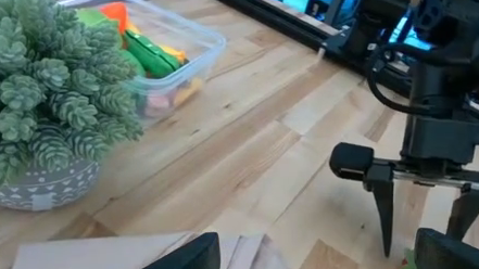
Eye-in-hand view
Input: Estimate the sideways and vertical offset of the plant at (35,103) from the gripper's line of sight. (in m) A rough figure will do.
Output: 0.15 m to the left, then 0.03 m up
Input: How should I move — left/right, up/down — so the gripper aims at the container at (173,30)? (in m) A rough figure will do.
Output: 0.16 m to the left, then 0.09 m up
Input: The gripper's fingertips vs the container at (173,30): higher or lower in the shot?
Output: Lower
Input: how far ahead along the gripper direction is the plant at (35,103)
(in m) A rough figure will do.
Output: Around 0.10 m
